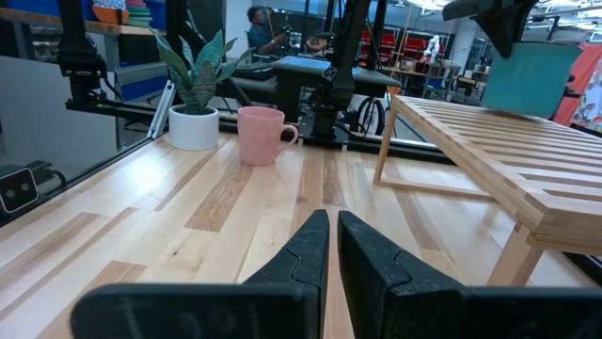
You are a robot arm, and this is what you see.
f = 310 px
**Question:** what depth is the surface at 293,132 at
In cm, please.
**Answer:** 78.8 cm

**Question:** Which lies at a shorter distance from the camera: the surface at 49,225 or the surface at 298,60?
**Answer:** The surface at 49,225

**Question:** Depth reading at the surface at 455,167? In cm, please.
**Answer:** 75.6 cm

**Question:** Can you tell me whether the surface at 273,87 or the surface at 39,31 is closer to the camera?
**Answer:** The surface at 273,87

**Question:** Find the depth of the surface at 203,152. In cm, please.
**Answer:** 64.4 cm

